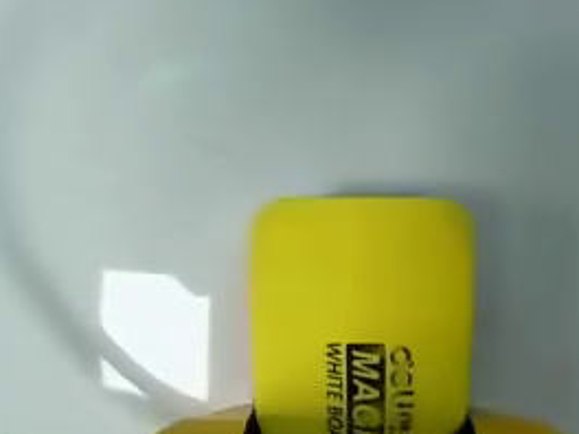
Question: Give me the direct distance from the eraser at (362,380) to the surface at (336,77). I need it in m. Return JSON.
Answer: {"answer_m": 0.085}

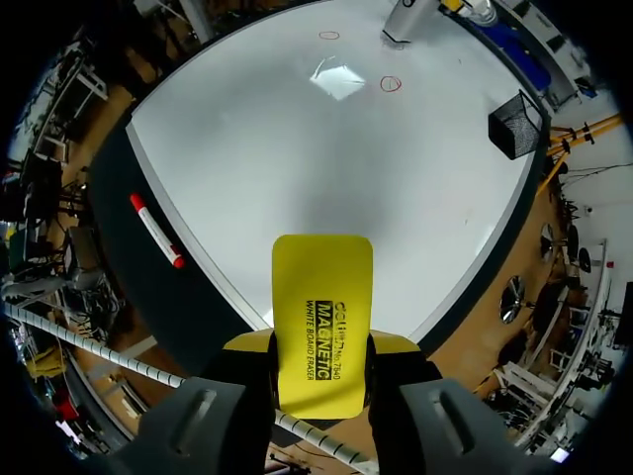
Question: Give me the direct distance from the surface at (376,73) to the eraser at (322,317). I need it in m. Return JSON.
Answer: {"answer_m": 0.323}

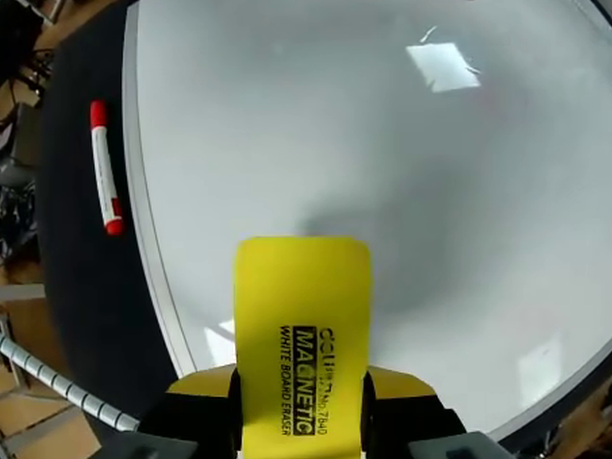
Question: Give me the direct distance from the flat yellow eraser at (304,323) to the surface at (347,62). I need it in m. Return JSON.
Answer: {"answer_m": 0.194}

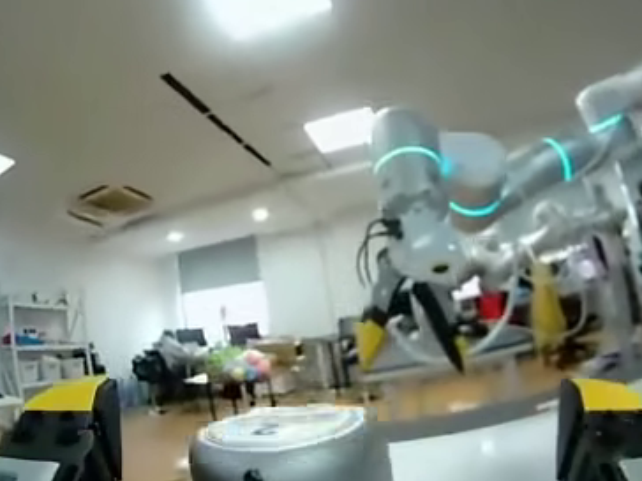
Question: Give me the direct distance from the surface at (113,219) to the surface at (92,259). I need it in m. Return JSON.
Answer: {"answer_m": 0.742}

